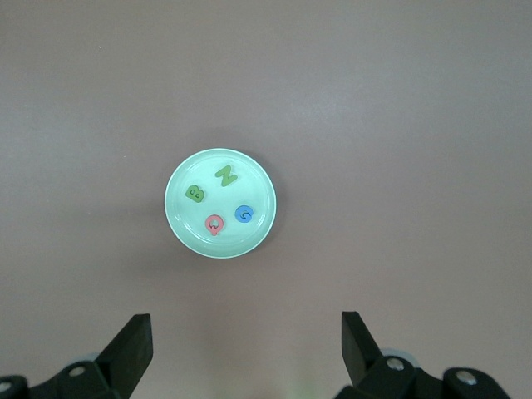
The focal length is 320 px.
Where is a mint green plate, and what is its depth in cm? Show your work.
Pixel: (220, 203)
Edge pixels: (165, 203), (275, 203)
Apparent size = 275 − 165 = 110 px
True size ≈ 19.5 cm
Distance from the camera = focal length × true size / apparent size = 320 × 19.5 / 110 = 56.7 cm
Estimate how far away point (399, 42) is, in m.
0.544
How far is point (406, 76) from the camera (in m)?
0.552
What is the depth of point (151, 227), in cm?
60.4
